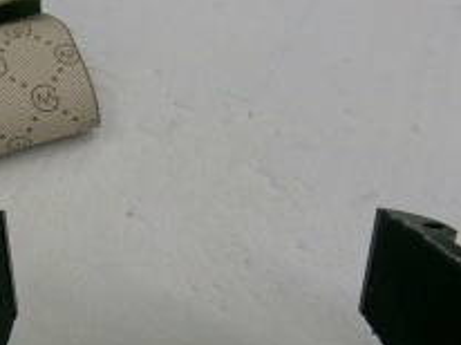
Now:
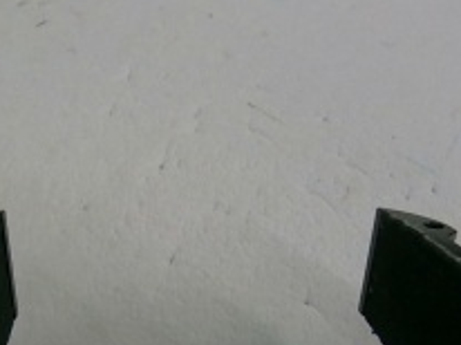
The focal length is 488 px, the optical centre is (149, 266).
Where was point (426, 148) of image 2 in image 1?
[245, 84]
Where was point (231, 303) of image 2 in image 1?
[62, 223]
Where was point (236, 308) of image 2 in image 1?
[66, 226]
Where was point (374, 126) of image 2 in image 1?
[201, 71]
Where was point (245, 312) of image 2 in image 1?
[73, 228]
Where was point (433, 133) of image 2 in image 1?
[252, 70]
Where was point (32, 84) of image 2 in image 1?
out of view
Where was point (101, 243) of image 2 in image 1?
out of view
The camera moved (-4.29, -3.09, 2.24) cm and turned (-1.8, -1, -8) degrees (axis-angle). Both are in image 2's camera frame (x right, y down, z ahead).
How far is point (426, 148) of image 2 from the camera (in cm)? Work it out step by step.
Same point in image 1: (245, 84)
Lens distortion: small
Without the rotation = (245, 84) rotated by (1.8, 1, 8) degrees = (281, 82)
Disparity in x = 281 - 426 = -145 px
Pixels from centre = 281 - 149 = 132 px
Depth = (focal length * move right - pixels from centre * move ahead) / disparity = (488 * (-4.29) - 132 * 2.24) / (-145) = (-2093.52 - 295.68) / (-145) = -2389.2 / (-145) = 16.5 cm
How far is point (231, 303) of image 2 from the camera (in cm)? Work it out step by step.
Same point in image 1: (62, 223)
Lens distortion: small
Without the rotation = (62, 223) rotated by (1.8, 1, 8) degrees = (78, 197)
Disparity in x = 78 - 231 = -153 px
Pixels from centre = 78 - 149 = -71 px
Depth = (focal length * move right - pixels from centre * move ahead) / disparity = (488 * (-4.29) - (-71) * 2.24) / (-153) = (-2093.52 - (-159.04)) / (-153) = -1934.48 / (-153) = 12.6 cm
